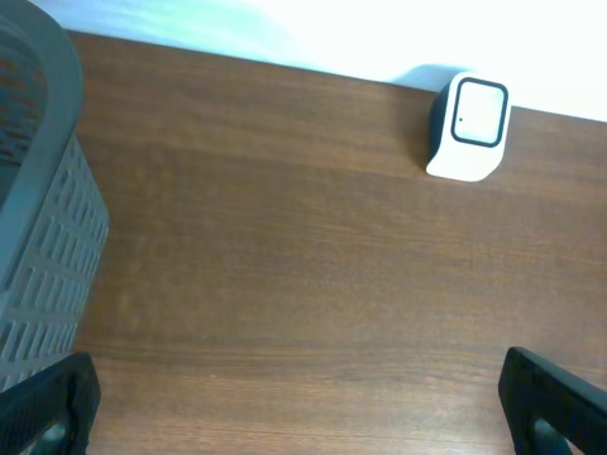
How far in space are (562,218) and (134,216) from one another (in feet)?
1.995

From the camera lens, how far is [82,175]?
349 millimetres

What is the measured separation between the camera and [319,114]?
0.587 m

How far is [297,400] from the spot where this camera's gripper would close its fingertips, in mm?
423

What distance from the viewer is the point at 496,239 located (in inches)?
23.01

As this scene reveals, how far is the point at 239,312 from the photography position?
49.7 centimetres

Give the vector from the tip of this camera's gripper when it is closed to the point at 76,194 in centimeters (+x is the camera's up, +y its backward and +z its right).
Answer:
(6.2, -24.5, -18.8)

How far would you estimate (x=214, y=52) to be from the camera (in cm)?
58.5

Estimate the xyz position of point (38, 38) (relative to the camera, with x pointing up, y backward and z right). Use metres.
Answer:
(0.109, -0.233, -0.152)

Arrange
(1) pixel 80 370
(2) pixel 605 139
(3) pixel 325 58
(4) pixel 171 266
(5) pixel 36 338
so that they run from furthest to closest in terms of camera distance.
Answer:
(2) pixel 605 139, (3) pixel 325 58, (4) pixel 171 266, (5) pixel 36 338, (1) pixel 80 370

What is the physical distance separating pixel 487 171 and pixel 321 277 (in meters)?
0.276

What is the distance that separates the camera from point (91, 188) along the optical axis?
1.258 feet

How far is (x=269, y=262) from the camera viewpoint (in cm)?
52.0

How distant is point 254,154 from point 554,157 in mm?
468

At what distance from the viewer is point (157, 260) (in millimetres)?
497

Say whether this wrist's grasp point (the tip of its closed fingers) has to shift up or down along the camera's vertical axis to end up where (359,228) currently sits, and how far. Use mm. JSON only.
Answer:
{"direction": "up", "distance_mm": 33}

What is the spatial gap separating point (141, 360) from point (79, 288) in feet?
0.375

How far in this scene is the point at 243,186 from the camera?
0.540 meters

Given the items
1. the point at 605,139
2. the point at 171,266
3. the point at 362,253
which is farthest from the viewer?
the point at 605,139

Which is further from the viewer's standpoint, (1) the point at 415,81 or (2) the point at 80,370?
(1) the point at 415,81

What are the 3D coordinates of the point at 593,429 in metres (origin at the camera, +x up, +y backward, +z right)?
(-0.033, -0.067, 0.048)

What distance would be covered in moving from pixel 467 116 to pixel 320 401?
412 millimetres

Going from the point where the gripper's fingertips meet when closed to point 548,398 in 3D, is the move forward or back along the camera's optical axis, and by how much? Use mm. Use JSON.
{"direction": "back", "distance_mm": 17}

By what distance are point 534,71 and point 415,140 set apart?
0.192 meters

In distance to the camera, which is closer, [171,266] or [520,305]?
[171,266]

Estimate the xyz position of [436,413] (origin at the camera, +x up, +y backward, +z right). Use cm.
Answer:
(-23.1, -50.6, 16.5)
